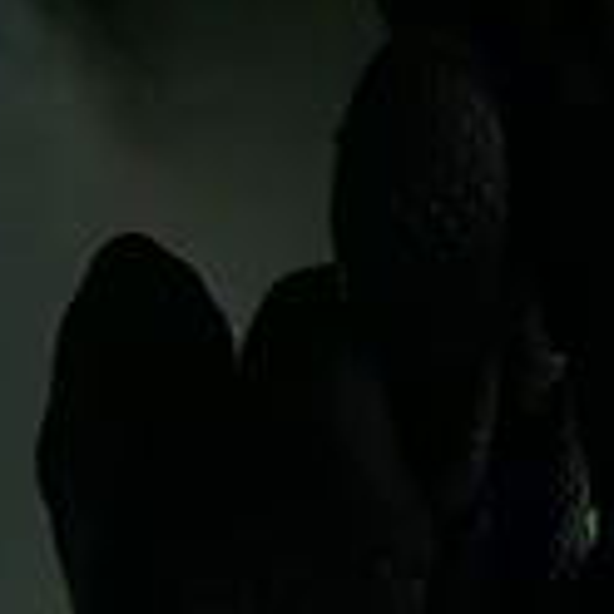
1. Is it more than 0.062 m from the camera to the spot at pixel (274, 131)? Yes or no?
Yes.
2. What depth does the camera see the spot at pixel (12, 274) at, in metres?
0.128
3. Estimate the camera's range to the spot at pixel (165, 47). [metres]
0.108
4. Need the closer of the spot at pixel (319, 2) and the spot at pixel (47, 329) to the camera.
spot at pixel (319, 2)
5. Give me the depth of the spot at pixel (230, 22). [metres]
0.110
6. what's the real distance the spot at pixel (47, 329) to the spot at pixel (225, 136)
[metres]
0.051
